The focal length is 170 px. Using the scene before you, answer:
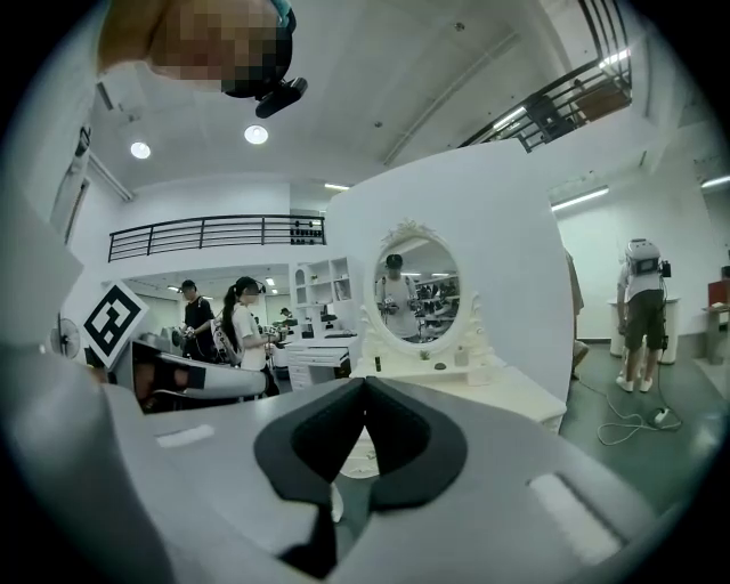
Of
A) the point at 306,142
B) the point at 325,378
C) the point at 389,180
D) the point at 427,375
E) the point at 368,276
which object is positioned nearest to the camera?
the point at 427,375

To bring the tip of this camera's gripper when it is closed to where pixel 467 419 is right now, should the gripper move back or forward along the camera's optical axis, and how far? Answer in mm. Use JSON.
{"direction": "back", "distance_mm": 53}

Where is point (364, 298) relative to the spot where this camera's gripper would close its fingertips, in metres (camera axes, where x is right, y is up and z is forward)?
(0.016, 0.022, 0.819)

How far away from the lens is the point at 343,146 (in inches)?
159.84

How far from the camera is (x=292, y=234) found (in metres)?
4.140

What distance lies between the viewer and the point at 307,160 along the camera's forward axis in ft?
13.330

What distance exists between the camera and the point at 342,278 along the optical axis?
2334mm

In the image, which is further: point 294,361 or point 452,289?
point 294,361

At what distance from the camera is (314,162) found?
13.802 ft

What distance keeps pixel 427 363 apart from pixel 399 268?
50.5 cm

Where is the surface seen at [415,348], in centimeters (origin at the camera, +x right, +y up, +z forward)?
(26.6, -28.1, 82.4)

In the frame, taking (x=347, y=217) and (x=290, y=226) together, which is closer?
(x=347, y=217)

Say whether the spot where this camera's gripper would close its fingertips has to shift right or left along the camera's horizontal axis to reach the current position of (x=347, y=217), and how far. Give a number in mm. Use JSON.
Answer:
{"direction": "left", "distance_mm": 242}

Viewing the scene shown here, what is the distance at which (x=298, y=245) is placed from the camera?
4012mm

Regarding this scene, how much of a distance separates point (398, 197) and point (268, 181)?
14.333ft

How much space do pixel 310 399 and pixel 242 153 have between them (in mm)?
5560

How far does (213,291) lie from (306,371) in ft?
15.542

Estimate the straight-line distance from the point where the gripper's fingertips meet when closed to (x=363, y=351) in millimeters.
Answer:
843

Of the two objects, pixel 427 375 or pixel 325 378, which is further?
pixel 325 378

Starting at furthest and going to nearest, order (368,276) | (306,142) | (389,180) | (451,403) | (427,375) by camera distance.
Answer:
1. (306,142)
2. (389,180)
3. (368,276)
4. (427,375)
5. (451,403)

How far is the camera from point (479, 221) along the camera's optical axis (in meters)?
0.894

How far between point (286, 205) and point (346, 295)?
11.558ft

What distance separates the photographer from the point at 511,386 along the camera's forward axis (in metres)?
0.549

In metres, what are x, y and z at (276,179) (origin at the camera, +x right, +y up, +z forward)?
(-2.417, 3.177, 4.057)

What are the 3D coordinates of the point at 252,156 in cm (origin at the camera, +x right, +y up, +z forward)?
(-282.4, 349.0, 330.4)

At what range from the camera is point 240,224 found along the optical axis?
11.459 ft

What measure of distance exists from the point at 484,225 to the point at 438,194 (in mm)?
478
